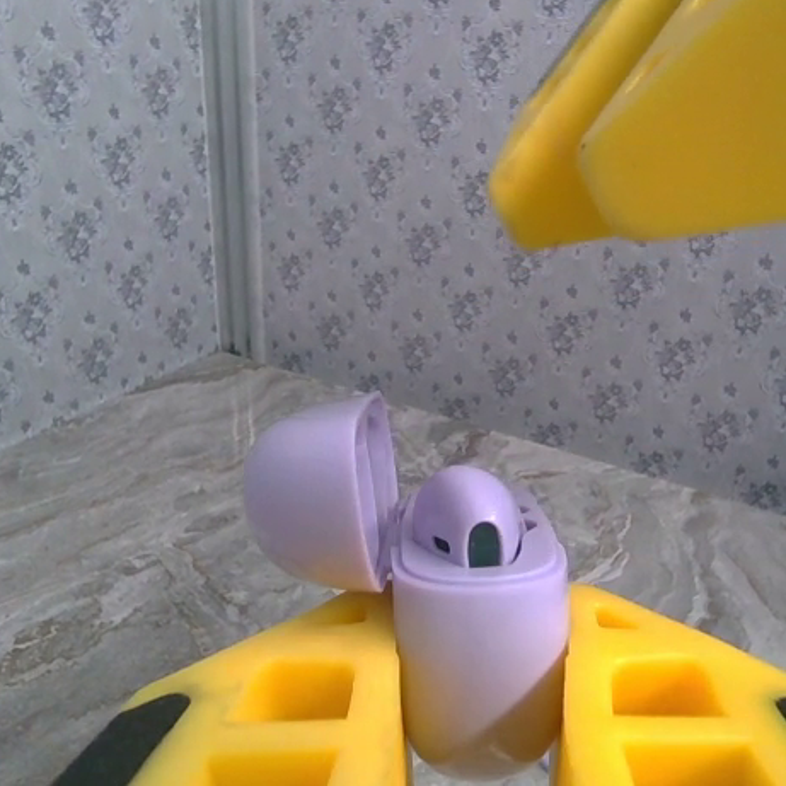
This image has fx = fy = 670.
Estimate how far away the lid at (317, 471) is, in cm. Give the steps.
Physical size ≈ 2.1 cm
Edge pixels: (310, 407), (332, 587)
Size in pixels = √((332 - 310)² + (587 - 407)²) = 181 px
Depth = focal length × physical size / size in pixels = 670 × 2.1 / 181 = 7.8 cm
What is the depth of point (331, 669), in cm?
7.3
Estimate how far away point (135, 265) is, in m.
0.718
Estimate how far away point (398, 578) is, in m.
0.073
